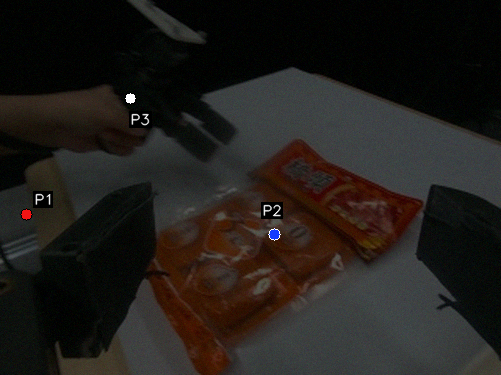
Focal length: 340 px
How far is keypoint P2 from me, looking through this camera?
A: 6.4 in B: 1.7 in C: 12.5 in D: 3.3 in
C: 12.5 in
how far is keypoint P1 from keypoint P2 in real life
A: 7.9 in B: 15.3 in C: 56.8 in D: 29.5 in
C: 56.8 in
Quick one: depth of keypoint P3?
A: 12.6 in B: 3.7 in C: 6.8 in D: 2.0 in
A: 12.6 in
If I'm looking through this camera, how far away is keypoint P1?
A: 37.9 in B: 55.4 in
B: 55.4 in
